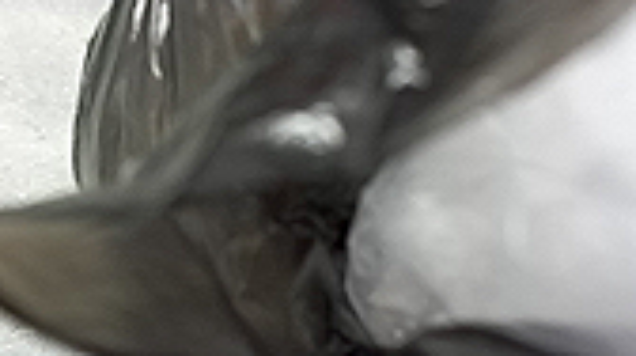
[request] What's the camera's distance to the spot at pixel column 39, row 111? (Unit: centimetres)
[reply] Roughly 48.4 centimetres.
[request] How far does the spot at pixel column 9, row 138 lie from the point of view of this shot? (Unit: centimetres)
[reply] Roughly 47.8 centimetres.
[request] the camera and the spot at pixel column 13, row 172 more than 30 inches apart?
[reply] Nope.
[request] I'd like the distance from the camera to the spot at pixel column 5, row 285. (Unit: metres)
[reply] Roughly 0.112 metres.
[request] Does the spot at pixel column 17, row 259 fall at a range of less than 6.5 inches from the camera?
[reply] Yep.
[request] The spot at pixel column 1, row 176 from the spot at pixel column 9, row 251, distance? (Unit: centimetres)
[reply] Roughly 51.8 centimetres.
